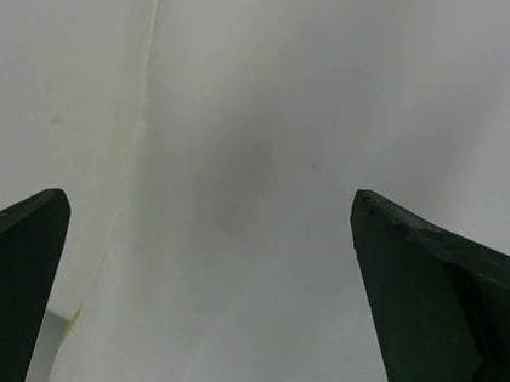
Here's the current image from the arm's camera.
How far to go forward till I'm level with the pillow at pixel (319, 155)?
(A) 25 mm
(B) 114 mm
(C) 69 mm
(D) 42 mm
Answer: B
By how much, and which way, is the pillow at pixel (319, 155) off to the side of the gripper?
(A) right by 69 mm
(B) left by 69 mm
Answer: A
